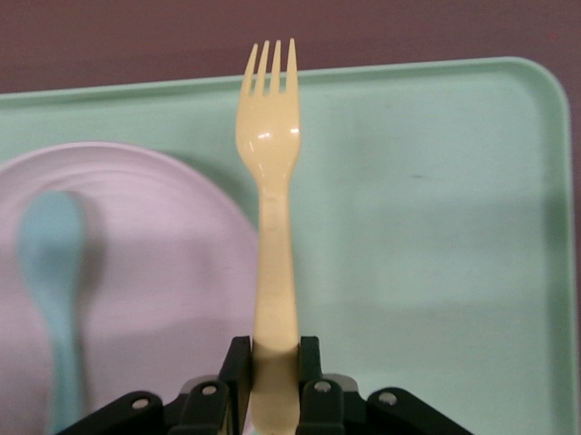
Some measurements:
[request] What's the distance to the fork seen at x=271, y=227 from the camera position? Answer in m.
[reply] Roughly 0.155 m.
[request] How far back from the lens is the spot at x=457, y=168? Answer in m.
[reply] Roughly 0.225 m.
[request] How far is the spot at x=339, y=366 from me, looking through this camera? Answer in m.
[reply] Roughly 0.232 m.
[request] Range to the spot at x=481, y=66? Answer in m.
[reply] Roughly 0.217 m.
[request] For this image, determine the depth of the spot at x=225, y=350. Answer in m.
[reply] Roughly 0.225 m.
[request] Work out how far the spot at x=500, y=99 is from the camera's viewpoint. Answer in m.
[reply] Roughly 0.223 m.
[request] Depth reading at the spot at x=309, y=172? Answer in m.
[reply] Roughly 0.228 m.
